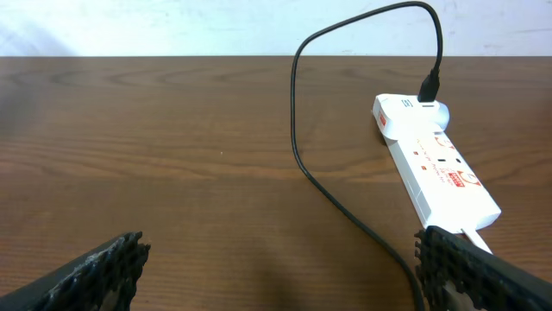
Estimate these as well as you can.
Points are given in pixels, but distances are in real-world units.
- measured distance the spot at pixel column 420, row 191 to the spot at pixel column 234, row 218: 173 mm
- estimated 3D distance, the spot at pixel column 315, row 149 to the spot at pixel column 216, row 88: 217 mm
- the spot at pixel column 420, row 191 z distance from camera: 254 mm
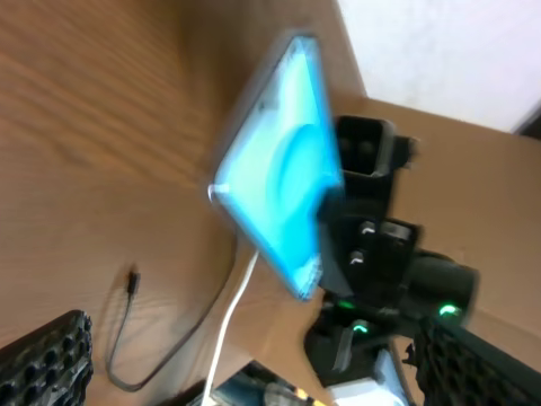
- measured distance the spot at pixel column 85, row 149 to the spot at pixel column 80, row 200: 44 mm
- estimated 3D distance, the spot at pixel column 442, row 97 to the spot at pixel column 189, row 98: 699 mm
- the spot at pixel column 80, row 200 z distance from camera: 295 mm
